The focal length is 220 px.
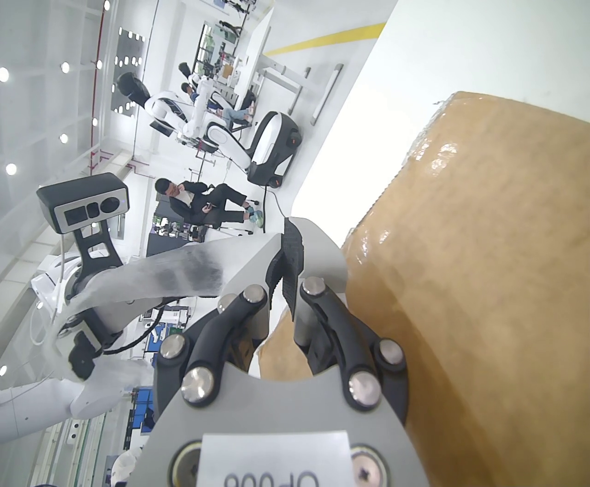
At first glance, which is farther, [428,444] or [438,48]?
[438,48]

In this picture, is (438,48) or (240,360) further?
(438,48)

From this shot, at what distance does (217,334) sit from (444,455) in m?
0.082

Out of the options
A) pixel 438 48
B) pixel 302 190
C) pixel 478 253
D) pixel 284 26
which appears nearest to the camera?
pixel 478 253

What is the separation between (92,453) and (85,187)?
7.116m

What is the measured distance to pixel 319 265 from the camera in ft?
0.305

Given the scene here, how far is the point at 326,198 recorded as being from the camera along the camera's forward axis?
440 mm

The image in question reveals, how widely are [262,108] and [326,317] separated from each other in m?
3.875

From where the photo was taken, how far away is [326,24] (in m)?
2.093

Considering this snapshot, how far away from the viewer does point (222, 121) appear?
1.886 m

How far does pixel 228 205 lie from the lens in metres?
2.463

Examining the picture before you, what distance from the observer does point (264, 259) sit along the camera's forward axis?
106 mm

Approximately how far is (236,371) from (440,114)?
121 millimetres

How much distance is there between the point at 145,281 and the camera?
19.9 centimetres

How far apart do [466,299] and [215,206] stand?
2.440 m

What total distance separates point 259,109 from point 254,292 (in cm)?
393.9

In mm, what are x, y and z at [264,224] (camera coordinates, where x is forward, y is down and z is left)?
(2288, -80, 260)

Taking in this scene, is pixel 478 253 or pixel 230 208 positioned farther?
pixel 230 208

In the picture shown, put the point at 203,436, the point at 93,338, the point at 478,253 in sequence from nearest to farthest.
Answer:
the point at 203,436 < the point at 478,253 < the point at 93,338

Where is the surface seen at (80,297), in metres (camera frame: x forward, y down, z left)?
(0.169, 0.053, 0.170)

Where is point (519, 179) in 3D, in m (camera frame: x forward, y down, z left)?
(0.061, -0.016, -0.069)

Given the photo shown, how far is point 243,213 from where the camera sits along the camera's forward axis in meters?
2.288

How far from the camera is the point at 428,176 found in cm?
8.7
